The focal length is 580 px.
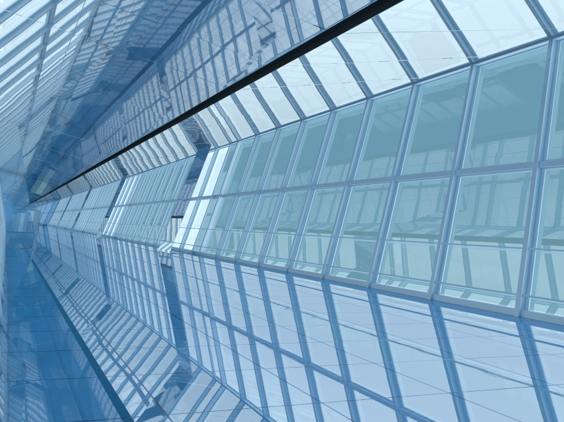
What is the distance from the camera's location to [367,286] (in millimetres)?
12913

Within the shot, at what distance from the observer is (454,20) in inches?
296

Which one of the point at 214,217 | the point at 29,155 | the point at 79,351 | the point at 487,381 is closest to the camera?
the point at 487,381

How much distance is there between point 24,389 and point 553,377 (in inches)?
158

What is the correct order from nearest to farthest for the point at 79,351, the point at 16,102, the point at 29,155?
the point at 79,351 < the point at 16,102 < the point at 29,155

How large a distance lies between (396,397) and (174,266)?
12.7 m

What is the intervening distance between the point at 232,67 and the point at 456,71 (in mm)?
5324

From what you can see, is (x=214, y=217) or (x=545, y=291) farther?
(x=545, y=291)

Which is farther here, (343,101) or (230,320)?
(343,101)

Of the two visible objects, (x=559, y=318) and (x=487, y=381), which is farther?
(x=559, y=318)

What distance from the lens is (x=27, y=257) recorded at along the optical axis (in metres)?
17.4

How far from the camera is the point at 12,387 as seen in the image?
167 inches

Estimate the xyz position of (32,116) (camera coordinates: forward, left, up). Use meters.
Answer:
(18.99, 8.17, 2.99)

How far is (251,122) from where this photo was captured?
17.7 m

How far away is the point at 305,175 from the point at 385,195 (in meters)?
6.32

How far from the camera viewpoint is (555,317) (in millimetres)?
8724

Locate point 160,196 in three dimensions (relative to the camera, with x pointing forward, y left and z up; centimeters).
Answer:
(5536, 1107, 138)

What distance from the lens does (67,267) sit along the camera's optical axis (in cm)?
1440

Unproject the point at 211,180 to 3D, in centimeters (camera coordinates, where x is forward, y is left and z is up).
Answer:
(2455, 288, 124)

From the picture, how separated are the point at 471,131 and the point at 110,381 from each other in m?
47.0

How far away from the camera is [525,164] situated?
32.4 ft

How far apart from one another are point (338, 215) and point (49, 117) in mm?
9817

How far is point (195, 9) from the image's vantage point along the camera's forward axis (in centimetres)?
756
